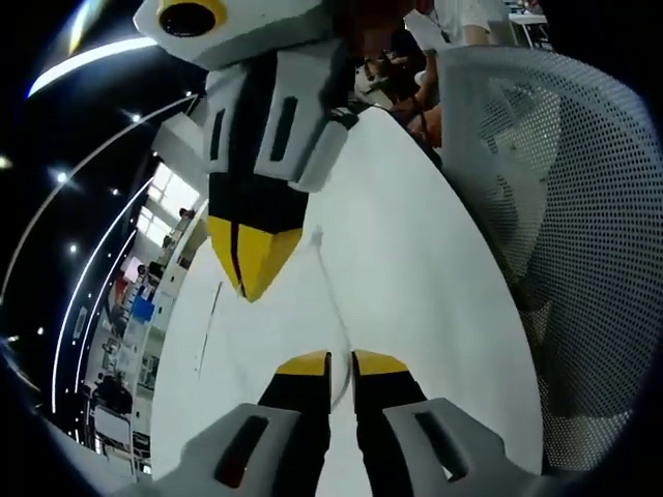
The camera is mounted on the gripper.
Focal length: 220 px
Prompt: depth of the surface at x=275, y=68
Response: 7.8 cm

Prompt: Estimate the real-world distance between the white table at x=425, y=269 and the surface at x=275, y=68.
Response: 21.3 cm

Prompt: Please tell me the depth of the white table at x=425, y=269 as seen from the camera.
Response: 21.3 cm

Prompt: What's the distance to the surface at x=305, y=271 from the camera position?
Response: 33.7 cm

